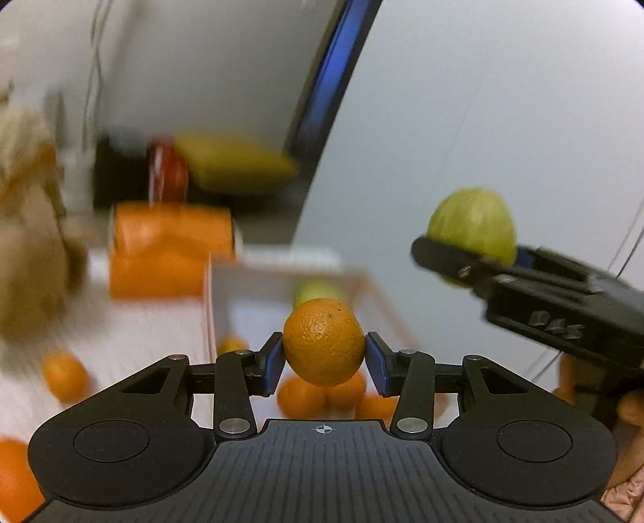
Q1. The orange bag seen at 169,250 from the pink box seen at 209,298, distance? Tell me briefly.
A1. Looks like 8.4 cm.

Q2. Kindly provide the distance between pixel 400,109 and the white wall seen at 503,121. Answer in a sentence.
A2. I'd say 27.8 cm.

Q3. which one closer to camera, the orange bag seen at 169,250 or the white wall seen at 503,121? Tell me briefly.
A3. Should be the orange bag.

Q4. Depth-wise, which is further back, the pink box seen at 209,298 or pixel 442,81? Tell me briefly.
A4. Pixel 442,81.

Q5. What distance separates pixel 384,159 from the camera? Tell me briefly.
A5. Close to 71.0 cm.

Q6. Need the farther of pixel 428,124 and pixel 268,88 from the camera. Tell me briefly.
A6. Pixel 268,88, I'd say.

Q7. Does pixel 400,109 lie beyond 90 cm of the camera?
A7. no

